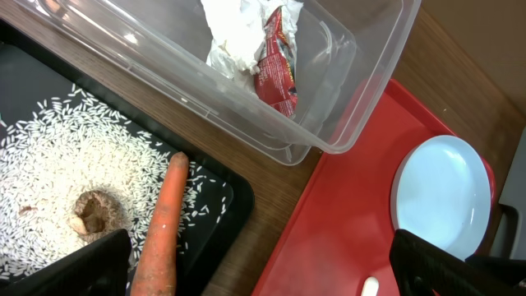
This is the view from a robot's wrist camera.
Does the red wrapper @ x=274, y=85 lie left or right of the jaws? It's right for the red wrapper @ x=274, y=85.
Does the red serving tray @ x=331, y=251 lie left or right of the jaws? It's right for the red serving tray @ x=331, y=251.
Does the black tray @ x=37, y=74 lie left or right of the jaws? It's left for the black tray @ x=37, y=74.
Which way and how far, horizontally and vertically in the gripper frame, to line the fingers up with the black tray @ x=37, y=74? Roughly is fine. Aligning the claw with the black tray @ x=37, y=74 in gripper coordinates takes 19 centimeters to the left and 3 centimeters up.
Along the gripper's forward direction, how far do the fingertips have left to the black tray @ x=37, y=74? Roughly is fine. About 16 centimeters.
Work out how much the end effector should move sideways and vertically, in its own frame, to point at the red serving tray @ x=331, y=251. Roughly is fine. You'd move 8 centimeters to the right and 18 centimeters down.
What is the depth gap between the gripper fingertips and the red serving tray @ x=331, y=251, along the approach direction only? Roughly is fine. Approx. 17 centimeters.
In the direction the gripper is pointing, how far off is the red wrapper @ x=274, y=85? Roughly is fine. The red wrapper @ x=274, y=85 is 18 centimeters ahead.
